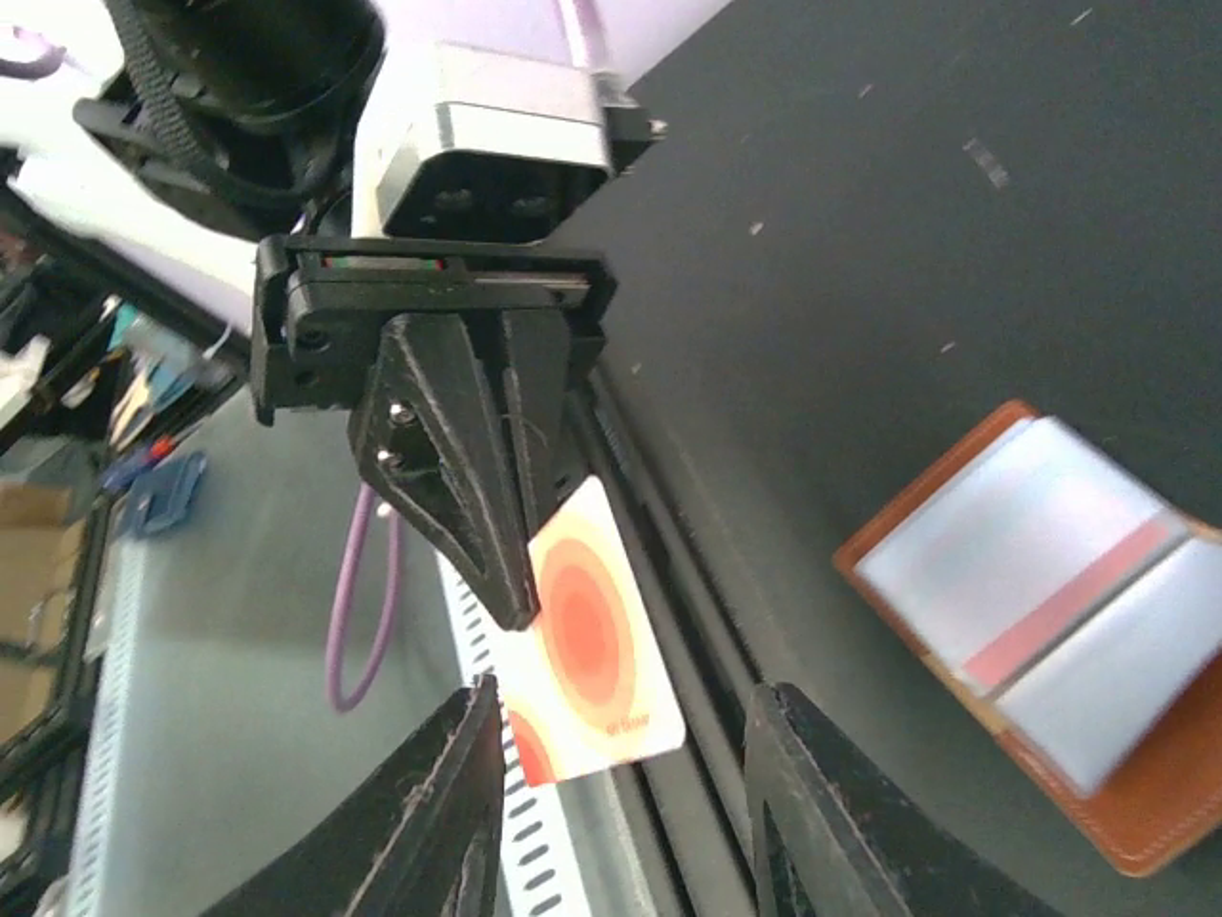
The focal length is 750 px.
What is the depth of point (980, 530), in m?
0.29
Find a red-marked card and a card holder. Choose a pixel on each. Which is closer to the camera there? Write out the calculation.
Red-marked card: at (587, 692), depth ≈ 16.5 cm
Card holder: at (1156, 807), depth ≈ 21.3 cm
Compare the depths: 16.5 < 21.3
Closer: red-marked card
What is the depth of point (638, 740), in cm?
14.8
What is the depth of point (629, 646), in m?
0.15
